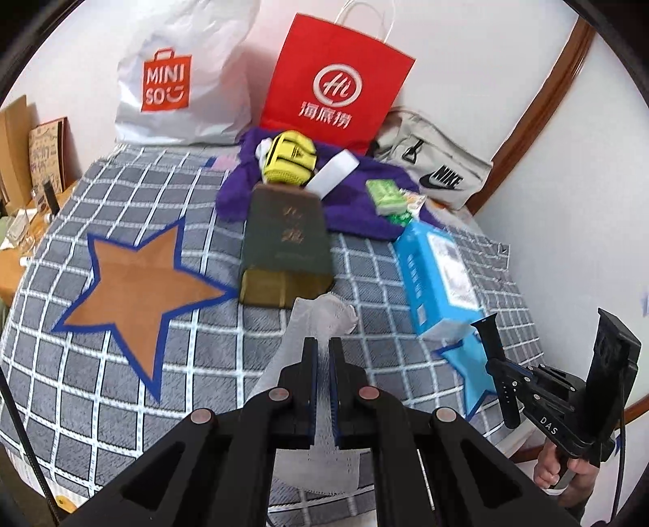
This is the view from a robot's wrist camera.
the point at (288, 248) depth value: 8.2 inches
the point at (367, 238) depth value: 14.1 inches
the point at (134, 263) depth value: 8.0 inches
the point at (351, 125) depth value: 16.2 inches
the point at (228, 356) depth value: 7.8 inches
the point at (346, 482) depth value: 4.1 inches
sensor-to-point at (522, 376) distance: 6.5 inches
